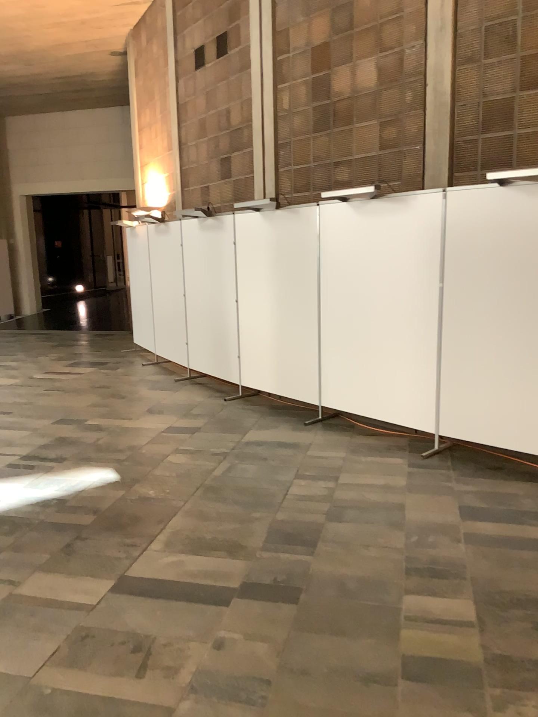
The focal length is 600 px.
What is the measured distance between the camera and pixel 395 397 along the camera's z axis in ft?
15.9

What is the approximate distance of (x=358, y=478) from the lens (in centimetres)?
407

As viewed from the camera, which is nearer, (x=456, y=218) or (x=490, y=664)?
(x=490, y=664)

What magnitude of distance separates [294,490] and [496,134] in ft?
9.39

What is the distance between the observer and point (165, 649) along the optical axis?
239 centimetres

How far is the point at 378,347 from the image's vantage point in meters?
4.87

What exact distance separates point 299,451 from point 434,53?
3.18 meters

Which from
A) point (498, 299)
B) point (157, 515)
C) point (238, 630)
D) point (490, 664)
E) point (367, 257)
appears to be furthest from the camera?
point (367, 257)

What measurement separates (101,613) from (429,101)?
4092mm

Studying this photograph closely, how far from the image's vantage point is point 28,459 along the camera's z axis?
14.9 ft

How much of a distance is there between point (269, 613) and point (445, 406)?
243 centimetres

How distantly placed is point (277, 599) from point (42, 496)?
193 centimetres

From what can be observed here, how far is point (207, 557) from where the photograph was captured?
310 cm

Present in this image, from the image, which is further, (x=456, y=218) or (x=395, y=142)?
(x=395, y=142)

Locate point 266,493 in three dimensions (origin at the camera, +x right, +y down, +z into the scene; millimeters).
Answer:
(-11, 928, 3887)

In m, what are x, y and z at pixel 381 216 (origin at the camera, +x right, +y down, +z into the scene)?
(0.89, -1.06, 4.68)

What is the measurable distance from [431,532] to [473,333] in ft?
5.19

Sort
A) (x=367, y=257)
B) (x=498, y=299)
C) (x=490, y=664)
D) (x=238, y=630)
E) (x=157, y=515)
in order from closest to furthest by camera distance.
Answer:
(x=490, y=664)
(x=238, y=630)
(x=157, y=515)
(x=498, y=299)
(x=367, y=257)

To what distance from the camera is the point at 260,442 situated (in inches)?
192

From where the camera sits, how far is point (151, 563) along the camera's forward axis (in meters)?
3.06

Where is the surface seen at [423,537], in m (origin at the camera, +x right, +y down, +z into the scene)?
(0.84, 1.02, 3.24)

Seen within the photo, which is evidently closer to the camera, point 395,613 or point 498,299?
point 395,613

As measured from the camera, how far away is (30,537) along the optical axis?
11.1ft
